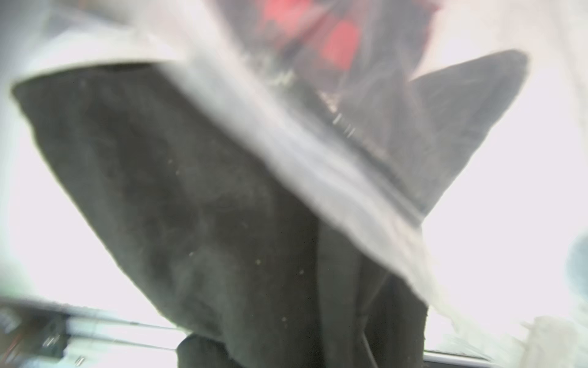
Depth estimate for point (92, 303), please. 0.272 m.
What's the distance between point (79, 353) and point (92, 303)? 0.076 m.
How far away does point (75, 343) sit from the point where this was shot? 0.282 m.
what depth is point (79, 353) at 0.282 m.
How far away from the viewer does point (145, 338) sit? 0.271 m.
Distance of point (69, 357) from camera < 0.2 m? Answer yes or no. No.
